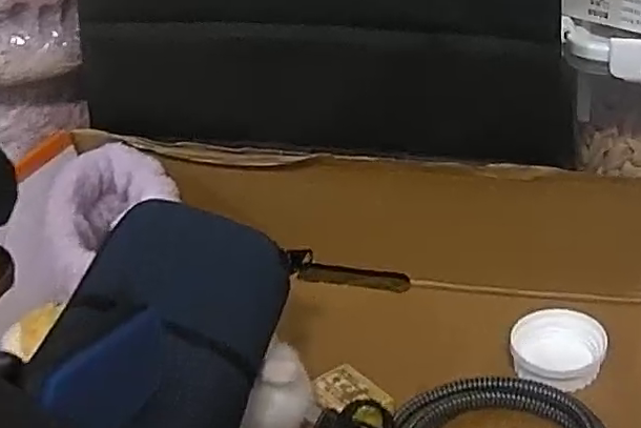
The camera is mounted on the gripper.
Teleop here, how wide is the white cap located at 560,348 so I can set the jaws? Tell me briefly.
Approximately 4.1 centimetres.
